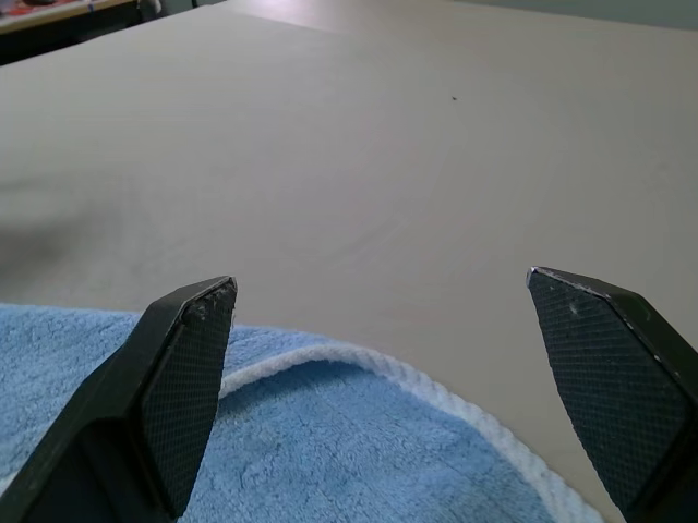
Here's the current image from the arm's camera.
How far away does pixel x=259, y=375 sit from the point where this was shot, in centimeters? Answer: 16.2
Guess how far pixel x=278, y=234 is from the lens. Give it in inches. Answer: 9.9
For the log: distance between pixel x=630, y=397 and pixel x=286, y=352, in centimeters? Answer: 12.6
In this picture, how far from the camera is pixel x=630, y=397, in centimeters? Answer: 6.8
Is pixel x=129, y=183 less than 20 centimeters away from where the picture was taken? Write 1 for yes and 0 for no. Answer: 0
